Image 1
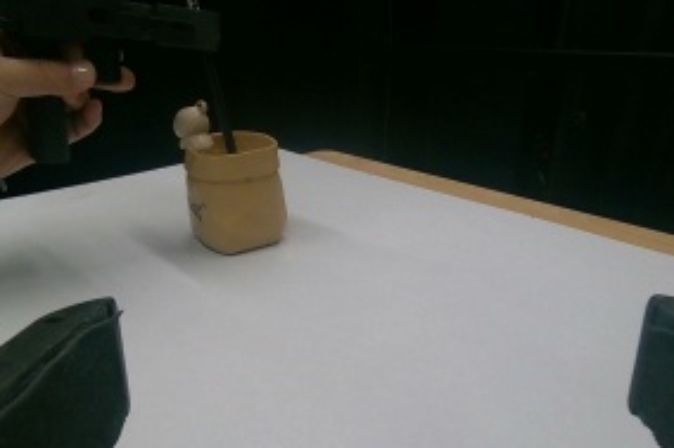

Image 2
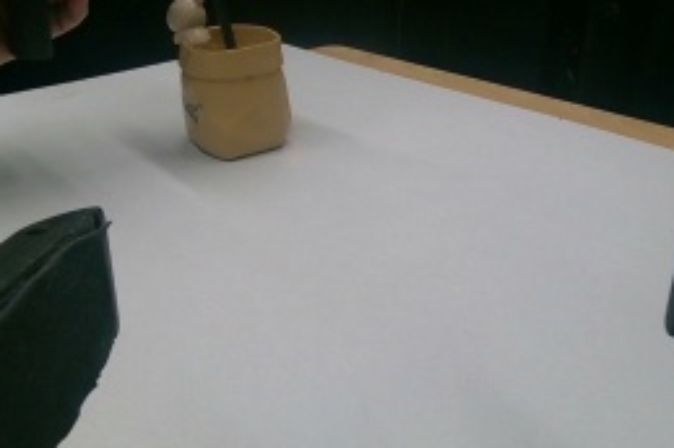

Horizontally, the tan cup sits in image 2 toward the left.
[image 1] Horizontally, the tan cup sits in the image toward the left.
